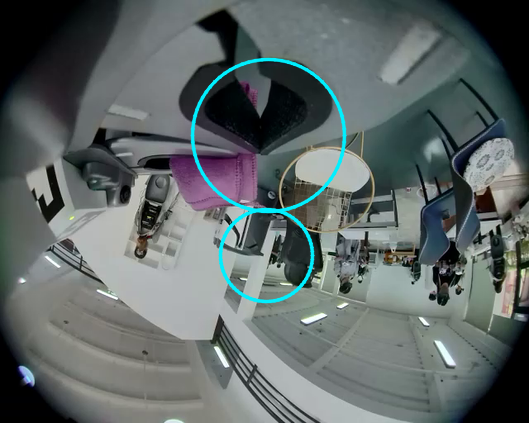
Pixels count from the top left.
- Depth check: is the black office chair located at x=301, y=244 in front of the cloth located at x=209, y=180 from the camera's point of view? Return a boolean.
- False
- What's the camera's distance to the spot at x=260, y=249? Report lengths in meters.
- 1.72 m.
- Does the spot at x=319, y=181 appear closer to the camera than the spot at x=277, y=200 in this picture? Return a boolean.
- True
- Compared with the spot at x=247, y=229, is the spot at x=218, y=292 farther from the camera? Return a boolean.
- True
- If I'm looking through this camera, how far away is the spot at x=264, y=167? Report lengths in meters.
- 1.40 m.
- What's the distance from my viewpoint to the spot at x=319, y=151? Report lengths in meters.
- 0.51 m.
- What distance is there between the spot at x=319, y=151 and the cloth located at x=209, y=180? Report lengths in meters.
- 0.57 m.
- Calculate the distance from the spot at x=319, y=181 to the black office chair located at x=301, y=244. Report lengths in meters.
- 0.53 m.
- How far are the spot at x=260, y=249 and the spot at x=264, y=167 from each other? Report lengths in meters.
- 1.09 m.
